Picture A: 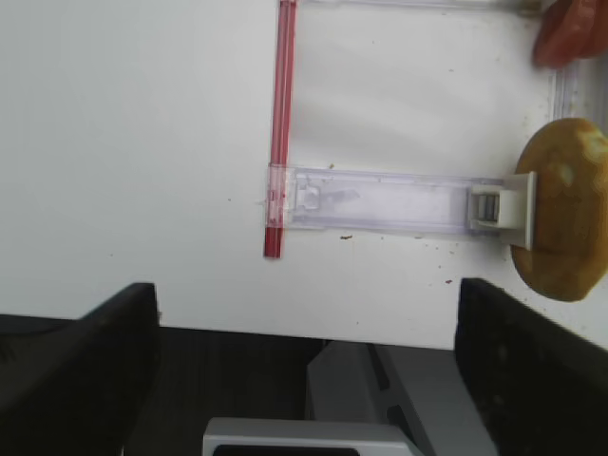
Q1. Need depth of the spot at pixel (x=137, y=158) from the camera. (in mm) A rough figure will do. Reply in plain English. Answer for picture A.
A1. In camera coordinates, the spot at pixel (x=137, y=158) has a depth of 286 millimeters.

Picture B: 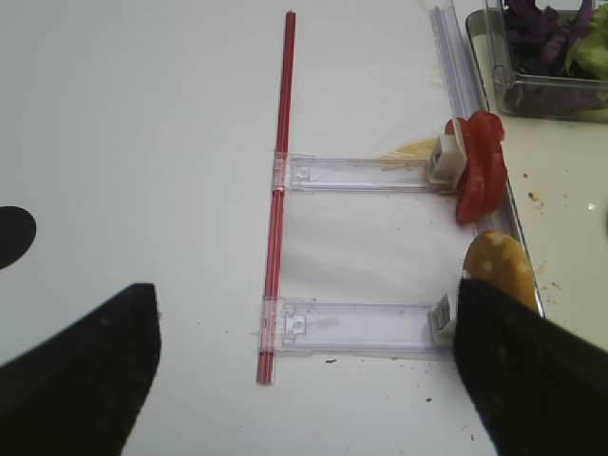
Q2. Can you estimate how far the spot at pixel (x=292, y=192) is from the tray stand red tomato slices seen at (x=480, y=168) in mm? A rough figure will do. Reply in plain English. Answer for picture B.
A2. The straight-line distance between the tray stand red tomato slices seen at (x=480, y=168) and the spot at pixel (x=292, y=192) is 151 millimeters.

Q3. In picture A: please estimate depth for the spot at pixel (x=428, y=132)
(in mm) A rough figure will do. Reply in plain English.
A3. The z-distance from the camera to the spot at pixel (x=428, y=132) is 282 millimeters.

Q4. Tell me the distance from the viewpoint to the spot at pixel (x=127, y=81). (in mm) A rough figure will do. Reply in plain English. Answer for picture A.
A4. The distance between the lens and the spot at pixel (x=127, y=81) is 284 millimeters.

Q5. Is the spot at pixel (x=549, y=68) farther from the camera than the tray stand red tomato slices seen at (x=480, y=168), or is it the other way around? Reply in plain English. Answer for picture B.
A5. Out of the spot at pixel (x=549, y=68) and the tray stand red tomato slices seen at (x=480, y=168), the one further from the camera is the spot at pixel (x=549, y=68).

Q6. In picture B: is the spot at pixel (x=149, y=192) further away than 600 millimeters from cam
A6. no

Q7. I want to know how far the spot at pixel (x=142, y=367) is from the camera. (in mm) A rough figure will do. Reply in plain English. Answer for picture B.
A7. The camera depth at the spot at pixel (x=142, y=367) is 109 millimeters.

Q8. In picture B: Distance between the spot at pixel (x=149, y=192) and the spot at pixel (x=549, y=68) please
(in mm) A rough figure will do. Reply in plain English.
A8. The real-world distance between the spot at pixel (x=149, y=192) and the spot at pixel (x=549, y=68) is approximately 379 millimeters.

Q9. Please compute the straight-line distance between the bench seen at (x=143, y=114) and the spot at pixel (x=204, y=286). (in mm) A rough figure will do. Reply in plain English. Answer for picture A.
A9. The vector from the bench seen at (x=143, y=114) to the spot at pixel (x=204, y=286) has a length of 112 millimeters.

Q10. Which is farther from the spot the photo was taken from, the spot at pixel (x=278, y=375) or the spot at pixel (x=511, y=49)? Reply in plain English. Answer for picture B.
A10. Of the spot at pixel (x=278, y=375) and the spot at pixel (x=511, y=49), the more distant from the viewpoint is the spot at pixel (x=511, y=49).

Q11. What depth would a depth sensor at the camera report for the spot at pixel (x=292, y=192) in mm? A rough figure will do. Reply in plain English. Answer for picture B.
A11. The spot at pixel (x=292, y=192) sits 396 millimeters from the camera.

